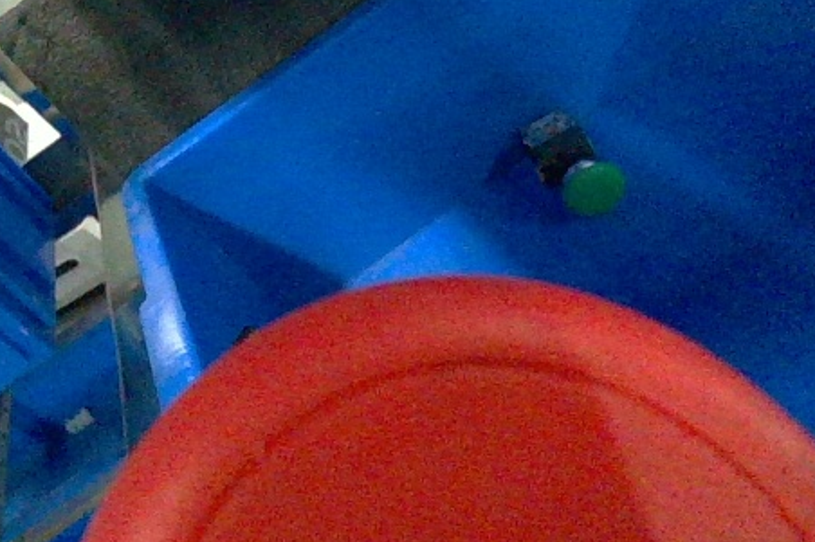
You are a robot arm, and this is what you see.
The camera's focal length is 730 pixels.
[request] Which is nearer to us in this shot, the red cap seen at (x=489, y=463) or the green button seen at (x=592, y=186)?
[reply] the red cap
[request] gripper aperture needed for the green button seen at (x=592, y=186)?
[reply] 0.039 metres
